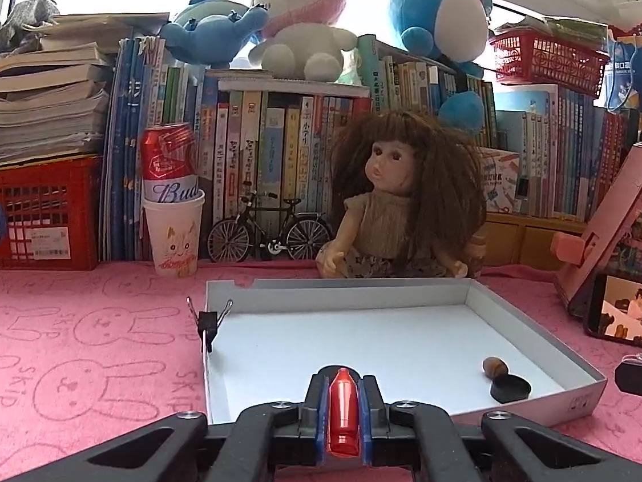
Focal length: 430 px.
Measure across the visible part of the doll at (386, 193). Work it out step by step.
Actual size ≈ 19.1 cm
Endpoints: (333, 194), (482, 193)
Size in the image = √((482 - 333)² + (194 - 193)²) = 149 px
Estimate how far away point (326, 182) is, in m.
0.59
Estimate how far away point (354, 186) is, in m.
0.53
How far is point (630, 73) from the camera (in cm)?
63.0
